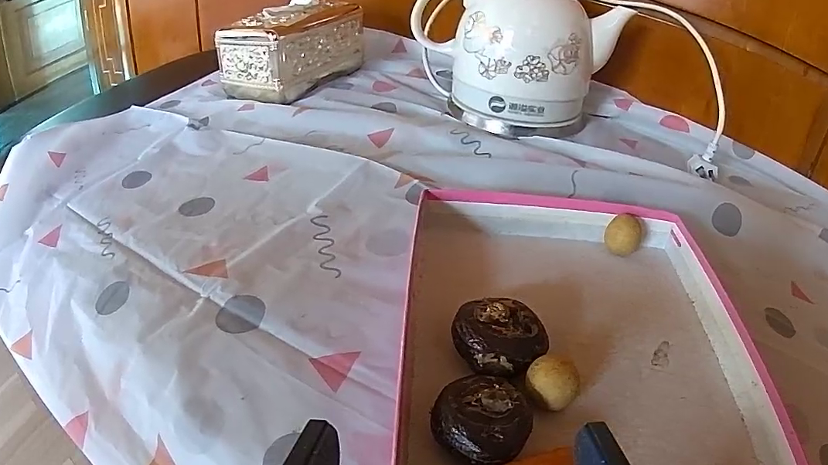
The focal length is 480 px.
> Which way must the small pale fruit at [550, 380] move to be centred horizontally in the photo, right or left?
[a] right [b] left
b
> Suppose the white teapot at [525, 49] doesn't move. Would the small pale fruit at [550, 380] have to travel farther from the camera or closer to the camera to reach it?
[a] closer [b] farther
b
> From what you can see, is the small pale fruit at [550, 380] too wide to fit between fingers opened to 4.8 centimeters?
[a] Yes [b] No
b
